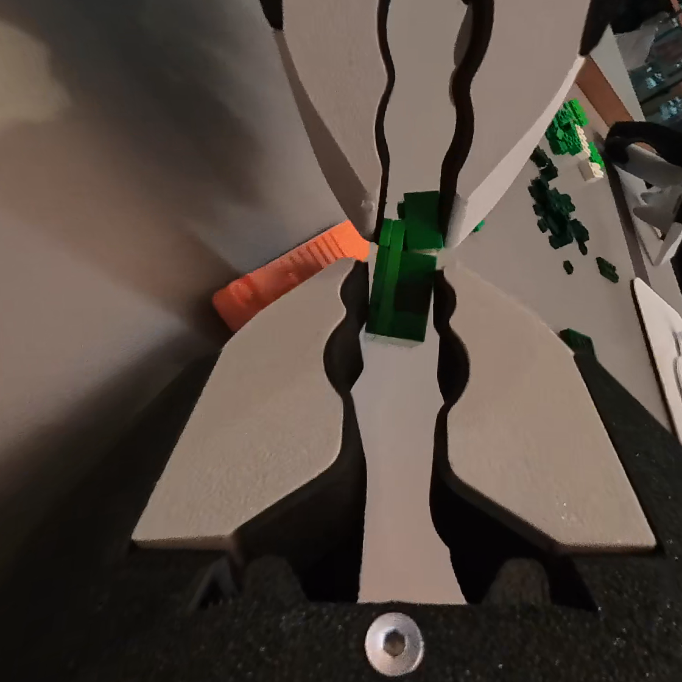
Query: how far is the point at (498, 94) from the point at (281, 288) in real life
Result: 7.8 cm
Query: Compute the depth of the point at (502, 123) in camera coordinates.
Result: 10.6 cm
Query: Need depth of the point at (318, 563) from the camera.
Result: 13.7 cm
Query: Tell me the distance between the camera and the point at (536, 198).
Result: 33.1 cm
